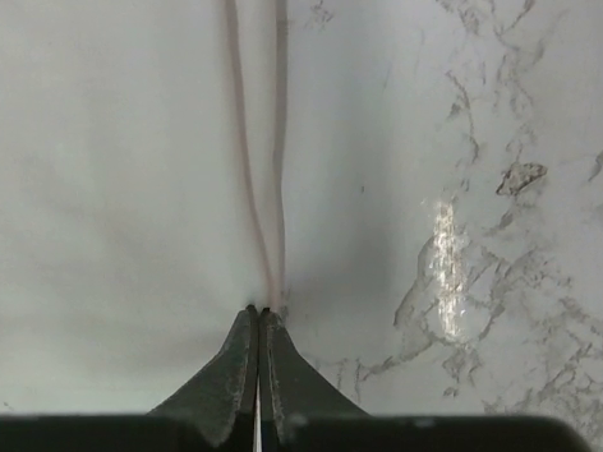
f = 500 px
Prompt: Work out how far pixel (381, 75) is from the camera's viewpoint.
Response: 140 mm

Prompt: What is the distance between pixel (381, 75) and pixel (253, 323), measured point to point?
Response: 75 mm

Prompt: What's the camera depth reading for pixel (167, 254)?
Response: 148 mm

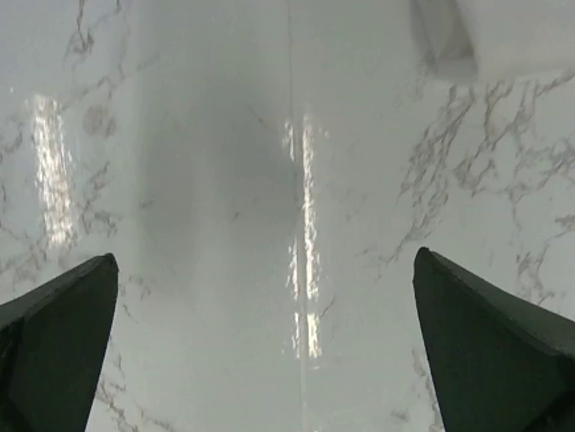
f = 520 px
Prompt: Work out how far pixel (363, 88) is from the camera's viewpoint.
Response: 221 mm

Prompt: What is the distance between pixel (154, 247) and pixel (280, 351), measured point to point?
Response: 76 mm

Prompt: What's the camera depth reading for pixel (65, 89)?
Response: 199 mm

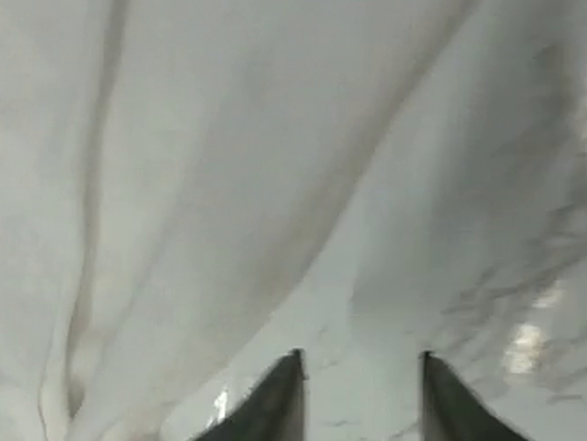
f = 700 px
Prompt: Work out how far pixel (439, 402) is from the camera's viewpoint.
Response: 111 mm

Prompt: What is the distance between pixel (214, 66) and pixel (439, 402), measured point to point?
Response: 86 mm

Prompt: What's the camera depth reading for pixel (529, 183)?
Response: 146 mm

